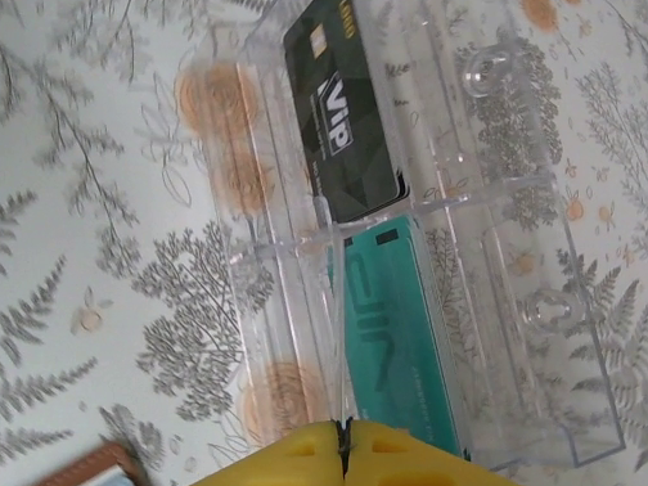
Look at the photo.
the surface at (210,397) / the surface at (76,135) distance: 5 inches
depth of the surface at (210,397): 8 inches
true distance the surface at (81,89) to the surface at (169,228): 3 inches
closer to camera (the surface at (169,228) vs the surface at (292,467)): the surface at (292,467)
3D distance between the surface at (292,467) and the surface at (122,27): 9 inches
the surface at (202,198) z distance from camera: 9 inches
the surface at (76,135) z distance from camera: 9 inches
